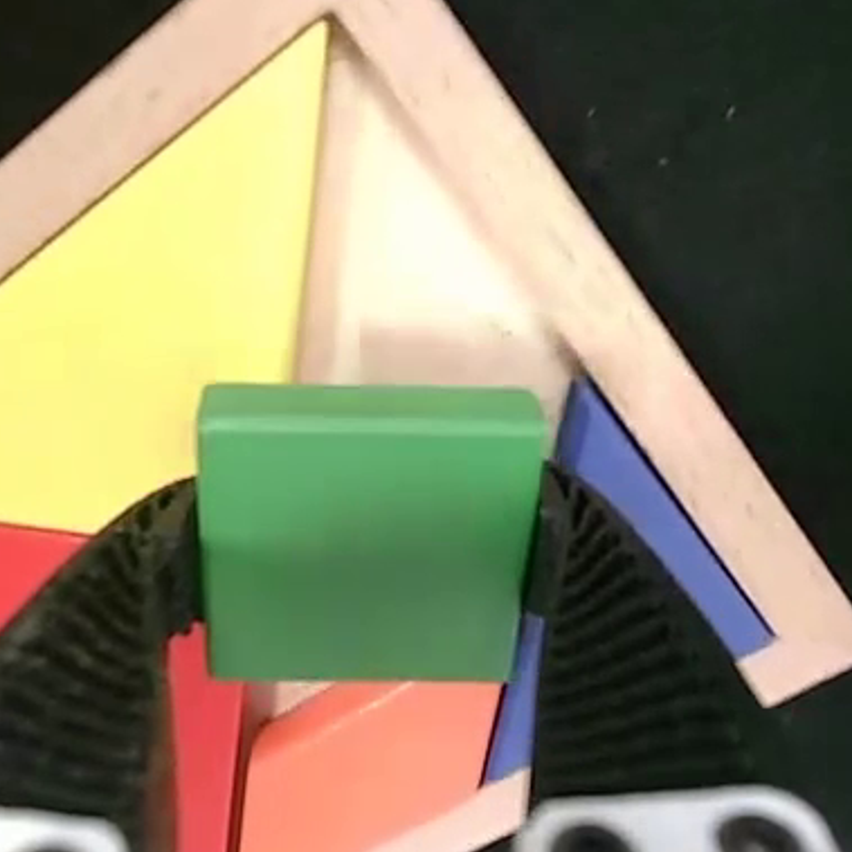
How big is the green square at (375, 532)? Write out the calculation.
True size ~ 3.9 cm
Endpoints: (201, 532), (531, 532)
Size in the image = 531 - 201 = 330 px
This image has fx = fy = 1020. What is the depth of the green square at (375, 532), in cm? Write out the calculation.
Distance from the camera = focal length * true size / size in the image = 1020 * 3.9 / 330 = 12.1 cm
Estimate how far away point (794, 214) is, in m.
0.13
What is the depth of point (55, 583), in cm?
10.6
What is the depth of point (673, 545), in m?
0.14
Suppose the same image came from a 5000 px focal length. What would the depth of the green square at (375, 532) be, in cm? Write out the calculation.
Distance from the camera = focal length * true size / size in the image = 5000 * 3.9 / 330 = 59.1 cm
